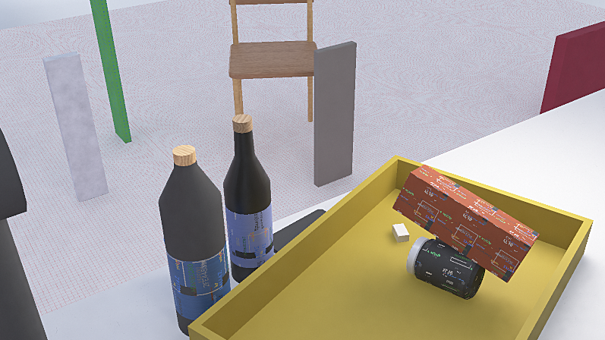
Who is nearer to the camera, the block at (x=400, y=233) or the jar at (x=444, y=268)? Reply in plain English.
Weighing the block at (x=400, y=233) against the jar at (x=444, y=268) for camera distance, the nearer is the jar.
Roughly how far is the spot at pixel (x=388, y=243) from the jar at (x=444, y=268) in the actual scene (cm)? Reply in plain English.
The 3D distance between the spot at pixel (x=388, y=243) and the jar at (x=444, y=268) comes to 16.9 cm.
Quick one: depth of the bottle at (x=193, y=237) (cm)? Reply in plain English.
The picture puts the bottle at (x=193, y=237) at a depth of 84.8 cm.
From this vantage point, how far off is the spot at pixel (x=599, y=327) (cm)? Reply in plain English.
The range from the camera to the spot at pixel (x=599, y=327) is 95.7 cm.
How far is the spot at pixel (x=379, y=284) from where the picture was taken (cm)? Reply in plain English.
The spot at pixel (x=379, y=284) sits 104.6 cm from the camera.
